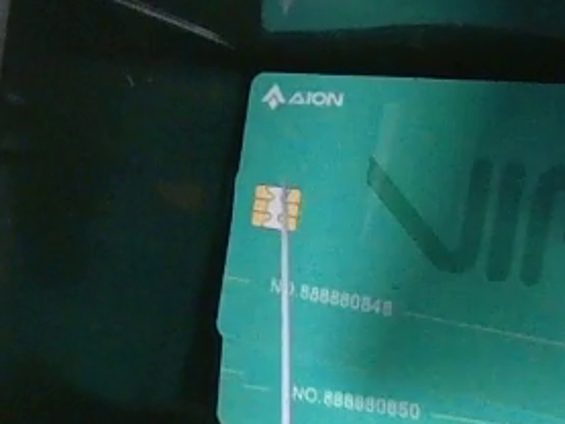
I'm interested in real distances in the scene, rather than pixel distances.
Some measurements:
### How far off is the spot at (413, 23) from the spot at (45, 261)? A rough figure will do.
About 70 millimetres

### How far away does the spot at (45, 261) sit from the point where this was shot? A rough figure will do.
About 146 millimetres

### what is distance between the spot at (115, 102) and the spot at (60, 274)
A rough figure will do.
About 31 millimetres

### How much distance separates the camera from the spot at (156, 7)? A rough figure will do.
About 148 millimetres

